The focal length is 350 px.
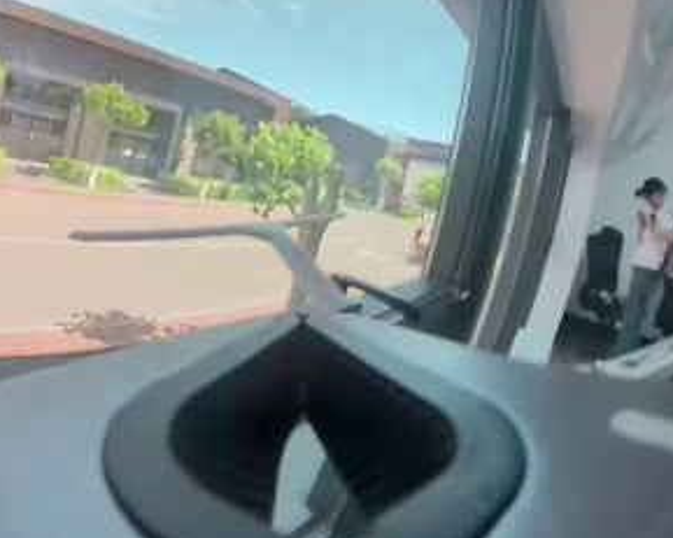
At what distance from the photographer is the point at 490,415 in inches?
2.83

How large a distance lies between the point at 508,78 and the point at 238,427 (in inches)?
29.87

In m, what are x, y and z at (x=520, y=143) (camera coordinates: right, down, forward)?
(0.387, -0.237, 0.665)

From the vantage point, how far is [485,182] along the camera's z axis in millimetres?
671

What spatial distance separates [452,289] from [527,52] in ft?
1.69

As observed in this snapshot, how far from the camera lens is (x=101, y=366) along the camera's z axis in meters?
0.08

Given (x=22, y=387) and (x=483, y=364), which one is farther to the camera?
(x=483, y=364)

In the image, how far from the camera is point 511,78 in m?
0.61

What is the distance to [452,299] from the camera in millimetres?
742

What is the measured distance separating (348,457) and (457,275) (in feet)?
2.18

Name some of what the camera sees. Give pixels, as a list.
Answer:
- person (646, 259)

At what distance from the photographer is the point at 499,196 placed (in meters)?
0.69

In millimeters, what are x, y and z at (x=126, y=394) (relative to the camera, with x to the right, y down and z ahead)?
(-43, 29, 70)

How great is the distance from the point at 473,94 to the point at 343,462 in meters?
0.71

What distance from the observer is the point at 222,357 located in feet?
0.29

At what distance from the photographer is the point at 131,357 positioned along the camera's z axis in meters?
0.08
